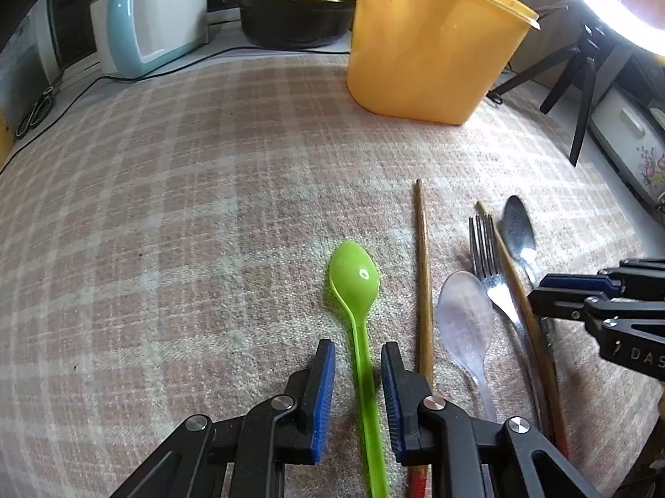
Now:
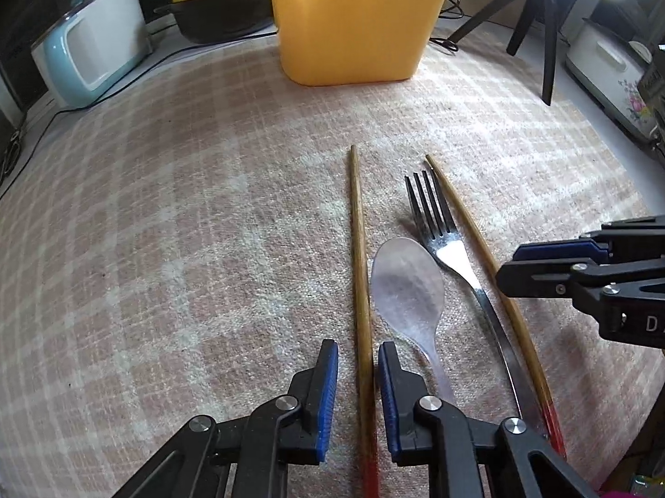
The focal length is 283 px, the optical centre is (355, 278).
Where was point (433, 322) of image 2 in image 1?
[482, 352]
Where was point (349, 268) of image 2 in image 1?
[414, 293]
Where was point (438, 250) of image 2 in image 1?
[488, 289]
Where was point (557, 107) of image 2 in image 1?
[581, 169]
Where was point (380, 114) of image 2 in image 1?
[440, 154]
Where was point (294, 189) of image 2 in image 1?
[364, 210]
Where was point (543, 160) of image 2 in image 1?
[569, 218]
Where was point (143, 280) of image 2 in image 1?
[191, 270]
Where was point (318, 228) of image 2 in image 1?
[387, 252]
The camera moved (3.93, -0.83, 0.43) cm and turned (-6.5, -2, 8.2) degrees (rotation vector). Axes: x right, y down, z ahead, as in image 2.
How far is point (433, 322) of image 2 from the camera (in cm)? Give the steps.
In image 1: (482, 352)
Lens distortion: too large to triangulate
Estimated depth ≈ 13.7 cm
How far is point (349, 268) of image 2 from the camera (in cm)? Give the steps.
In image 1: (414, 293)
Lens distortion: small
Corrected for the turn = (414, 293) rotated by (6.5, 2, -8.2) degrees = (424, 252)
Disparity in x = 424 − 349 = 75 px
Pixels from centre = 424 − 355 = 69 px
Depth = (focal length × move right − pixels from centre × move ahead) / disparity = (283 × 3.93 − 69 × 0.43) / 75 = (1112.19 − 29.67) / 75 = 1082.52 / 75 = 14.4 cm
